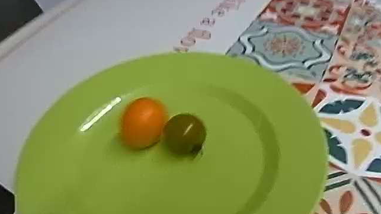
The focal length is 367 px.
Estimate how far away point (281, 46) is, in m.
0.364
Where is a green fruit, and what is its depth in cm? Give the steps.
Pixel: (185, 133)
Edges: (177, 156), (191, 114)
Size in pixels = √((191 − 177)² + (156 − 114)²) = 44 px
Real size ≈ 3.1 cm
Depth = focal length × real size / size in pixels = 367 × 3.1 / 44 = 25.9 cm
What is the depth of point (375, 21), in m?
0.393
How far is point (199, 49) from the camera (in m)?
0.373
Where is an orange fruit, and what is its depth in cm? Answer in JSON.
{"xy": [142, 121], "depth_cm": 26.3}
